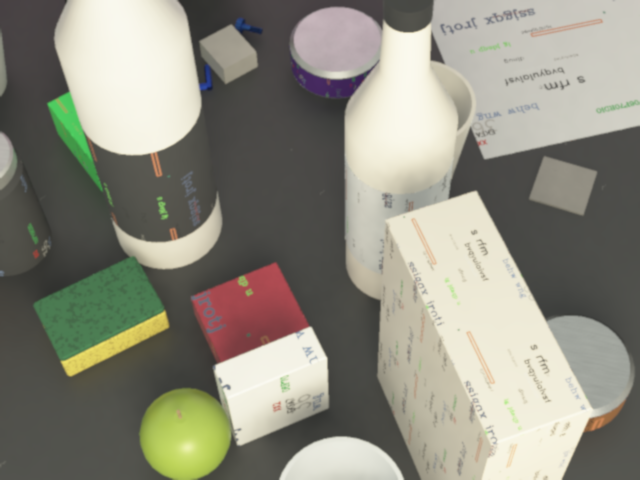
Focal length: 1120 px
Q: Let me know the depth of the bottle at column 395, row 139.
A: 72.4 centimeters
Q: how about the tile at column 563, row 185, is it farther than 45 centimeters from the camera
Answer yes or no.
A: yes
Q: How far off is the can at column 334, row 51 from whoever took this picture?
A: 98.6 centimeters
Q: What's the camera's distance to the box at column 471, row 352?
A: 62.1 centimeters
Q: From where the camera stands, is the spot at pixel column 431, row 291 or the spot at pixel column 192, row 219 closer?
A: the spot at pixel column 431, row 291
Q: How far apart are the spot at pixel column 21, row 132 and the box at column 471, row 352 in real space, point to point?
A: 53.2 centimeters
